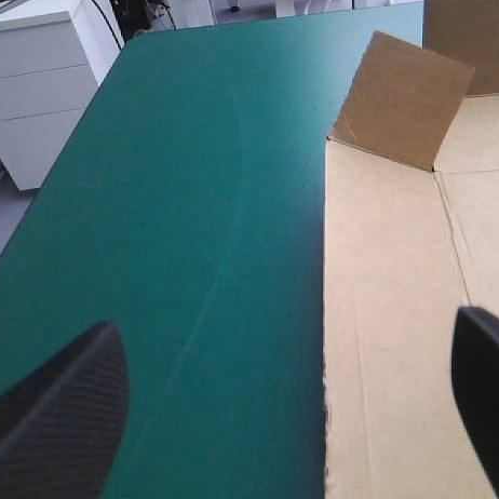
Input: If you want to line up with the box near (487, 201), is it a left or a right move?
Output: That's right.
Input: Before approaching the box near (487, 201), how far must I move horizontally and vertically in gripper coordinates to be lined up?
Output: Move 6.3 inches right and 2.6 inches down.
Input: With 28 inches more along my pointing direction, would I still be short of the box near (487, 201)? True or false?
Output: false
